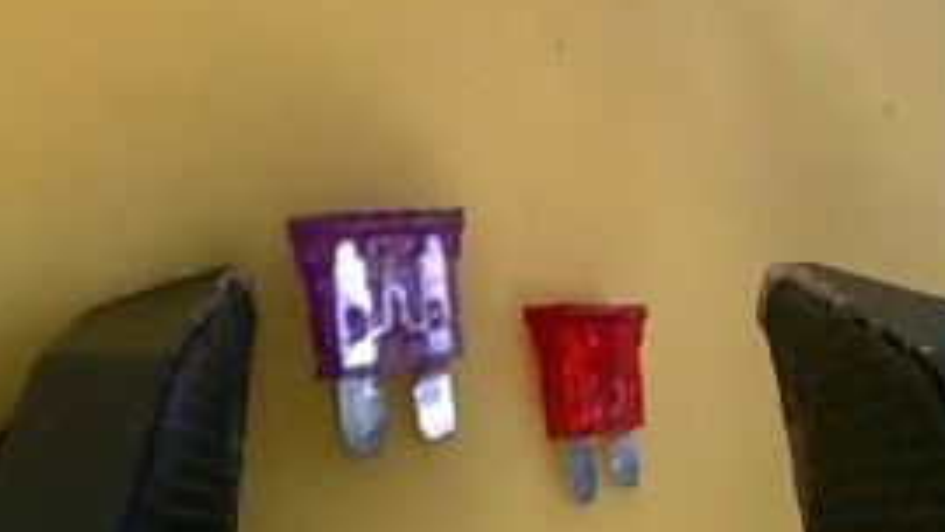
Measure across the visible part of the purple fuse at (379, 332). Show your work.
Physical span ~ 1.9 cm
Opposite edges: (375, 210), (384, 441)
Span in pixels = sqrt((384 - 375)**2 + (441 - 210)**2) = 231 px
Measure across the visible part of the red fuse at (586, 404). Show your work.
Physical span ~ 1.8 cm
Opposite edges: (586, 306), (586, 502)
Span in pixels = 502 - 306 = 196 px
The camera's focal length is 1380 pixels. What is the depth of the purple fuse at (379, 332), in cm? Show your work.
Distance from the camera = focal length * physical span / span in pixels = 1380 * 1.9 / 231 = 11.4 cm
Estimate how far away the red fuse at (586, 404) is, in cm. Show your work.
Distance from the camera = focal length * physical span / span in pixels = 1380 * 1.8 / 196 = 12.7 cm
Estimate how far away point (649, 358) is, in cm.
14.8
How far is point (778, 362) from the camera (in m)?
0.100
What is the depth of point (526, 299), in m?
0.131
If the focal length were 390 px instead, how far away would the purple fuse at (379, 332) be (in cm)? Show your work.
Distance from the camera = focal length * physical span / span in pixels = 390 * 1.9 / 231 = 3.2 cm
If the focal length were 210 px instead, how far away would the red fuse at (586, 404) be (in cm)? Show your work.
Distance from the camera = focal length * physical span / span in pixels = 210 * 1.8 / 196 = 1.9 cm
